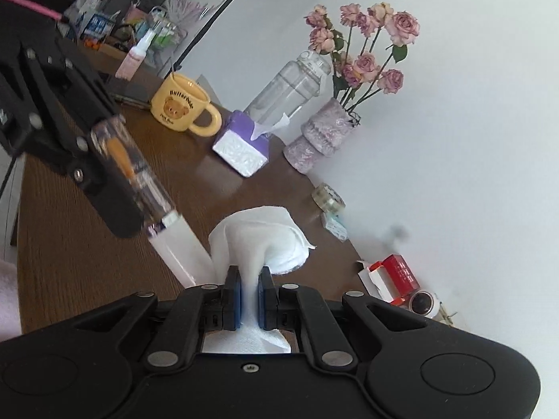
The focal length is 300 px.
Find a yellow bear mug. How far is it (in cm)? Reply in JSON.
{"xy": [184, 104], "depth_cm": 50.2}
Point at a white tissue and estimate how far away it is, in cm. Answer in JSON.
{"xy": [265, 237], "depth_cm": 14.4}
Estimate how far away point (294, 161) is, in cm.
88.8
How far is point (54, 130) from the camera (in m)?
0.11
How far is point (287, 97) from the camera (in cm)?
68.3
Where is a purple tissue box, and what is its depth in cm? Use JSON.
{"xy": [241, 145], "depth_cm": 56.2}
